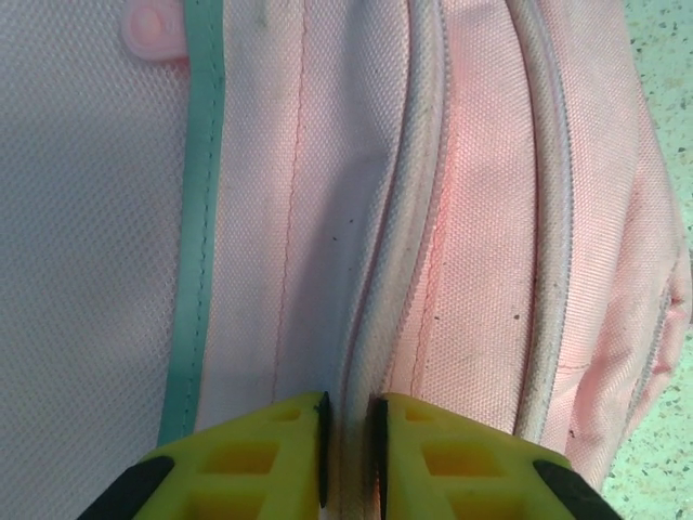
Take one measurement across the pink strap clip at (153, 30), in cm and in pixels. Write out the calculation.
True size ≈ 1.6 cm
Edge pixels: (121, 30), (184, 30)
Size in the image = 184 − 121 = 63 px
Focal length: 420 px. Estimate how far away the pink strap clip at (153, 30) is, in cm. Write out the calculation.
Depth = focal length × true size ÷ size in the image = 420 × 1.6 ÷ 63 = 10.7 cm
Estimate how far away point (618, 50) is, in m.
0.130
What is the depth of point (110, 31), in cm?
10.9
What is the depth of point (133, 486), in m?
0.057
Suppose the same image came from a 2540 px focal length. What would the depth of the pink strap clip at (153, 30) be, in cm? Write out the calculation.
Depth = focal length × true size ÷ size in the image = 2540 × 1.6 ÷ 63 = 64.5 cm
